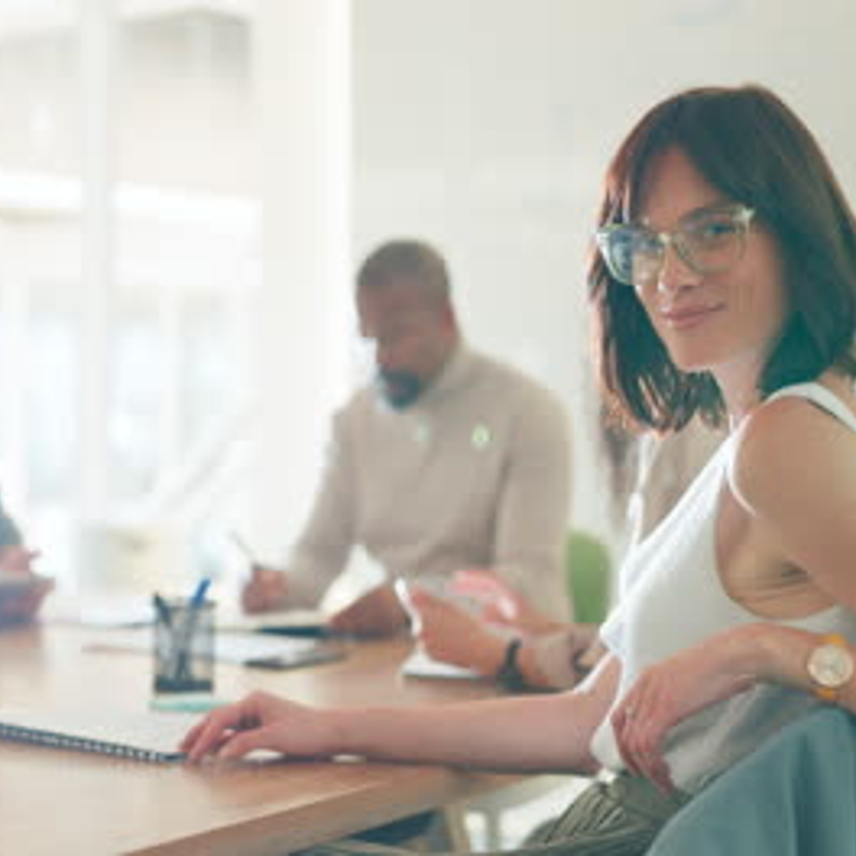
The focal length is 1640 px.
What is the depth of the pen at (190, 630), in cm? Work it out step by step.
Opposite edges: (203, 577), (184, 678)
Actual span across the view: about 14.1 cm
Apparent span = sqrt((203 - 184)^2 + (678 - 577)^2) = 103 px
Depth = focal length * actual span / apparent span = 1640 * 14.1 / 103 = 224.5 cm
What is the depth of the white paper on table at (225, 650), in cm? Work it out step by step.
Opposite edges: (83, 642), (339, 653)
Actual span across the view: about 42.5 cm
Apparent span = sqrt((339 - 83)^2 + (653 - 642)^2) = 256 px
Depth = focal length * actual span / apparent span = 1640 * 42.5 / 256 = 272.3 cm
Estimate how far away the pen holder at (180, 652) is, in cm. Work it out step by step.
Opposite edges: (184, 601), (183, 696)
Actual span across the view: about 13.0 cm
Apparent span = sqrt((184 - 183)^2 + (696 - 601)^2) = 95 px
Depth = focal length * actual span / apparent span = 1640 * 13.0 / 95 = 224.4 cm
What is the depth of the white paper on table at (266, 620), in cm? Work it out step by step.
Opposite edges: (218, 621), (326, 622)
Actual span across the view: about 20.1 cm
Apparent span = sqrt((326 - 218)^2 + (622 - 621)^2) = 108 px
Depth = focal length * actual span / apparent span = 1640 * 20.1 / 108 = 305.2 cm
